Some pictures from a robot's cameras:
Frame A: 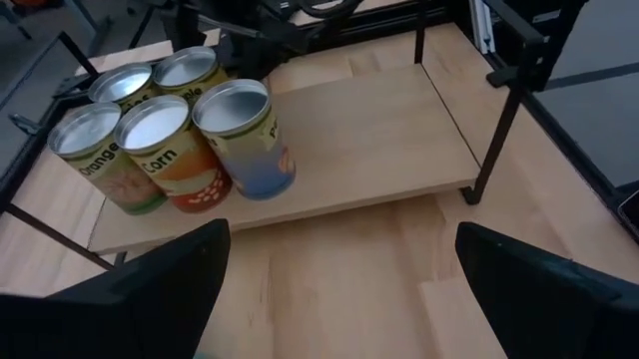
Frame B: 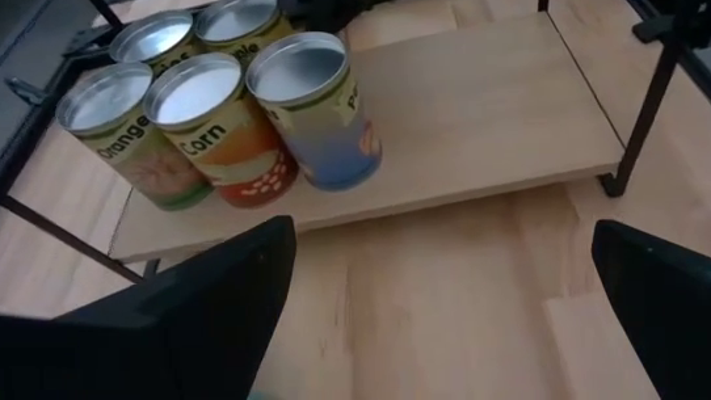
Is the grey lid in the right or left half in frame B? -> Left.
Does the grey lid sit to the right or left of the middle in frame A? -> Left.
